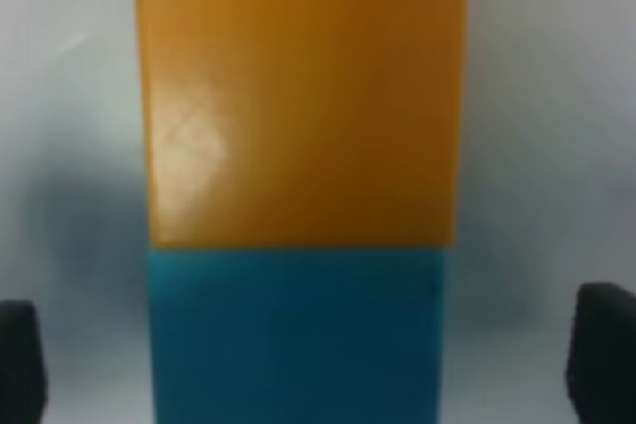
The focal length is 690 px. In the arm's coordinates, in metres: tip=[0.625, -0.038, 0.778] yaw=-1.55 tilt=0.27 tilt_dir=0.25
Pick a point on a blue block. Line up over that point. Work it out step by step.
Blue block: at (295, 334)
Spot straight below the gripper: (289, 324)
Gap right in the picture ≈ 0.001 m
Gap up in the picture ≈ 0.005 m
Picture right, in the arm's axes = (cos(yaw), sin(yaw)) = (cos(-1.55), sin(-1.55)) = (0.021, -1.000)
Picture up, in the arm's axes = (-sin(yaw), cos(yaw)) = (1.000, 0.021)
Move = gap right * picture right + gap up * picture up = 0.001 * (0.021, -1.000) + 0.005 * (1.000, 0.021) = (0.005, -0.001) m
Goal = tip + move = (0.625, -0.038) + (0.005, -0.001) = (0.630, -0.039) m
Distance to move = sqrt(0.005^2 + (-0.001)^2) = 0.005 m
Already lined up (within 0.02 m)? 0.005 < 0.02, so yes
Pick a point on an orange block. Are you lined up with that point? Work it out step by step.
Orange block: at (301, 83)
Spot straight below the gripper: (289, 324)
Gap right in the picture ≈ 0.001 m
Gap up in the picture ≈ 0.043 m
Picture right, in the arm's axes = (cos(yaw), sin(yaw)) = (cos(-1.55), sin(-1.55)) = (0.021, -1.000)
Picture up, in the arm's axes = (-sin(yaw), cos(yaw)) = (1.000, 0.021)
Move = gap right * picture right + gap up * picture up = 0.001 * (0.021, -1.000) + 0.043 * (1.000, 0.021) = (0.043, 0.000) m
Goal = tip + move = (0.625, -0.038) + (0.043, 0.000) = (0.668, -0.038) m
Distance to move = sqrt(0.043^2 + 0.000^2) = 0.043 m
Lined up (within 0.02 m)? 0.043 >= 0.02, so no
